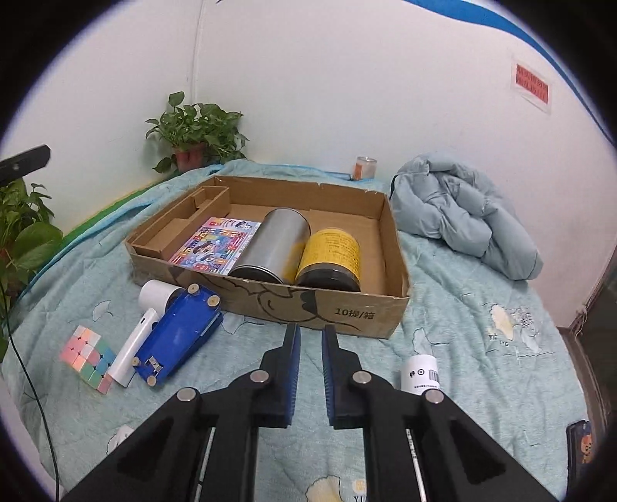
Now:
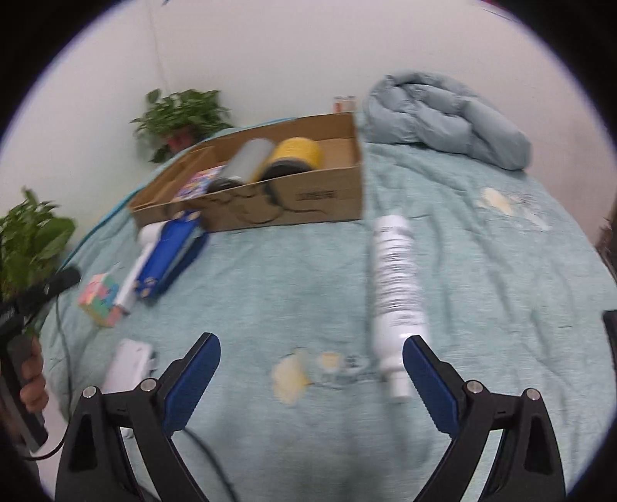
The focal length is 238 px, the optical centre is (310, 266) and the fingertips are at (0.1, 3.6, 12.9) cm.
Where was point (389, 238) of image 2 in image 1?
[424, 384]
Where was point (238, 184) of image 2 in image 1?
[272, 279]
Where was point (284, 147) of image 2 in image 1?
[325, 243]
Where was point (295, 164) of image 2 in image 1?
[341, 278]
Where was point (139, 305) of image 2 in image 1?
[139, 384]
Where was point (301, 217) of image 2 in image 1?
[331, 328]
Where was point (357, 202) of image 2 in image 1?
[392, 326]
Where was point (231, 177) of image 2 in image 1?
[264, 266]
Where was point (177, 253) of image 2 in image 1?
[192, 343]
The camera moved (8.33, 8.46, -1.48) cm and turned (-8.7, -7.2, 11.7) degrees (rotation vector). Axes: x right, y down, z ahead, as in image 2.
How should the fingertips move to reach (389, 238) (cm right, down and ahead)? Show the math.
In image 1: (424, 384)
Lens distortion: too large to triangulate
Depth by eye ~ 20.6 cm
Right of the camera ~ 7.2 cm
Down from the camera ~ -2.5 cm
Offset = (right, down, depth) - fingertips = (7.2, -2.5, 20.6) - (0.1, 3.6, 12.9) = (7.1, -6.1, 7.7) cm
Would the fingertips close on that exact spot? no
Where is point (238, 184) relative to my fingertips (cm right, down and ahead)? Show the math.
In image 1: (272, 279)
Lens distortion: too large to triangulate
Depth by eye ~ 27.9 cm
Right of the camera ~ -9.2 cm
Down from the camera ~ -10.4 cm
Offset = (right, down, depth) - fingertips = (-9.2, -10.4, 27.9) - (0.1, 3.6, 12.9) = (-9.3, -14.0, 15.0) cm
Would the fingertips close on that exact spot? no
